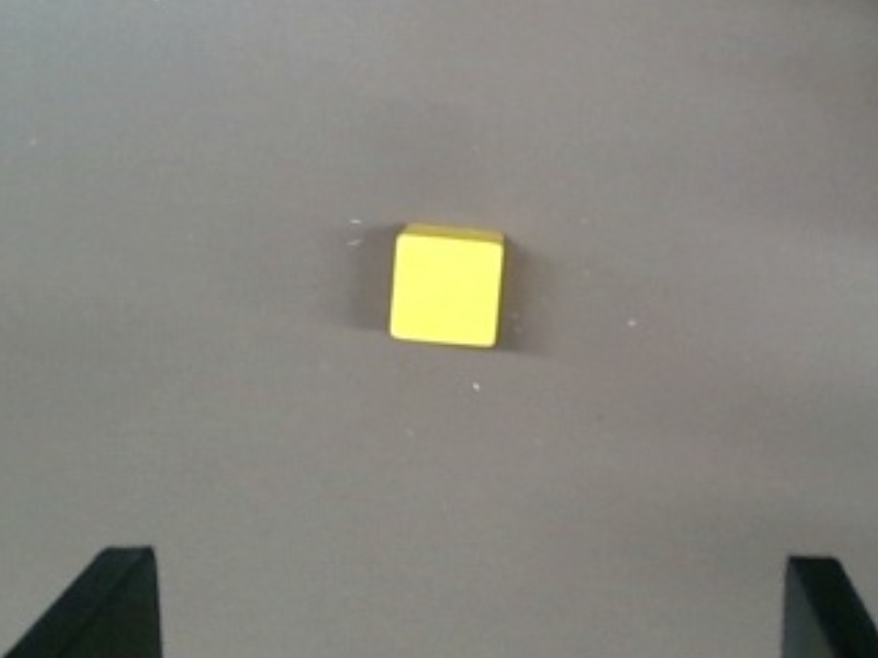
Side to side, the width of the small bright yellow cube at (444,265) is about 4.9 cm.
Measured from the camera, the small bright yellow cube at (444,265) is 49.8 cm away.
